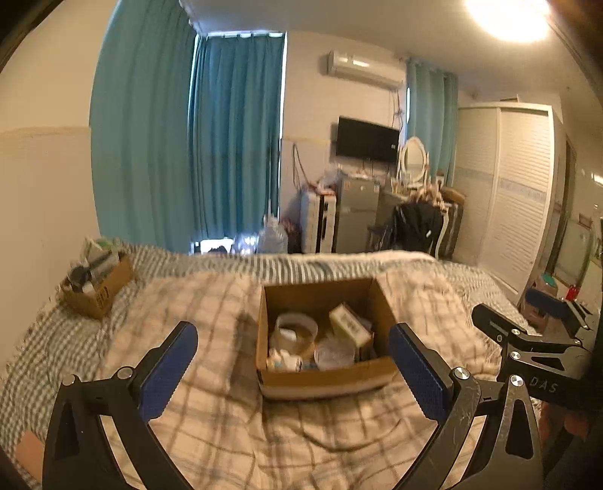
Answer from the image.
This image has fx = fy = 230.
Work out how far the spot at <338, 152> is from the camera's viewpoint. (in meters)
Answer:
2.215 meters
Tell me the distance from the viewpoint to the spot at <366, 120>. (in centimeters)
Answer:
211.6 centimeters
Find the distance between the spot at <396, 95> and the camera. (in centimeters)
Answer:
202.3 centimeters
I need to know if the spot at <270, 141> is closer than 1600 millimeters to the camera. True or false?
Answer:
false
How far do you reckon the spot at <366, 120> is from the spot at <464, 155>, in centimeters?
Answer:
138.2 centimeters
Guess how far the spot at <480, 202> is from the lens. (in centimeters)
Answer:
198.0 centimeters
